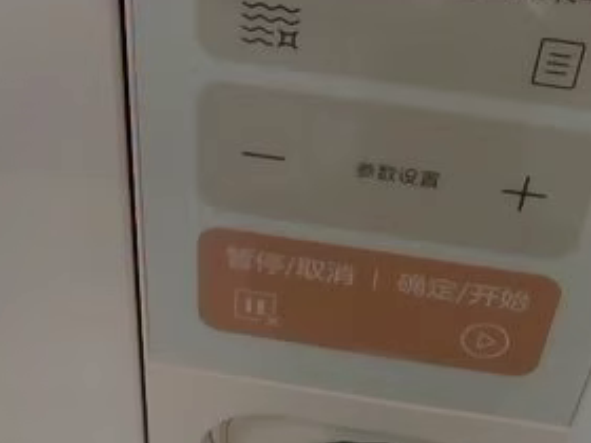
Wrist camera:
[request] Need the button seen at <288, 157>'s length. (in centimetres) No need to be exact.
[reply] 6 cm
